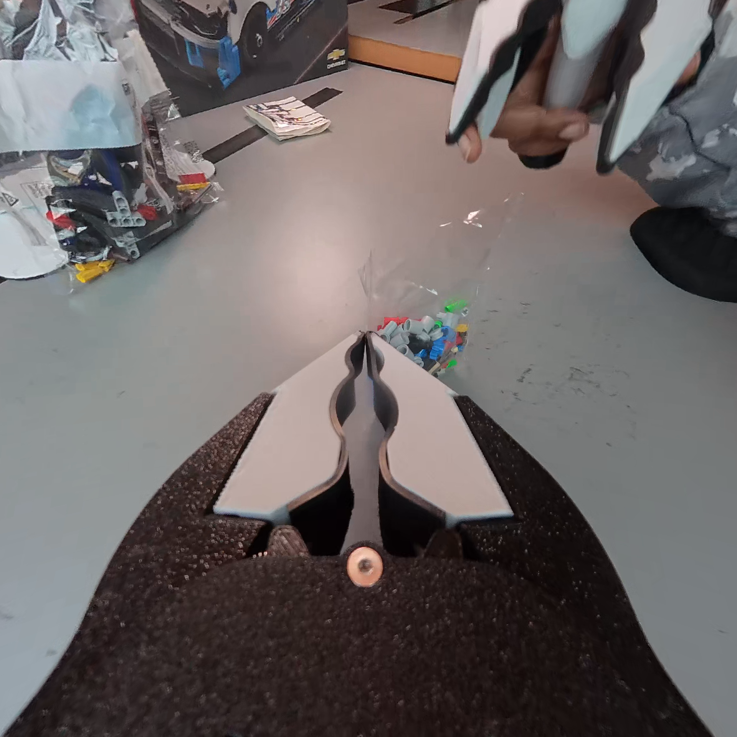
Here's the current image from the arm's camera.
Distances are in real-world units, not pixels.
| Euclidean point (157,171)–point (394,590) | 343 millimetres |
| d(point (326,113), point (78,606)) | 587 millimetres |
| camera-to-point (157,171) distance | 260 millimetres |
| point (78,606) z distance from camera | 138 millimetres |
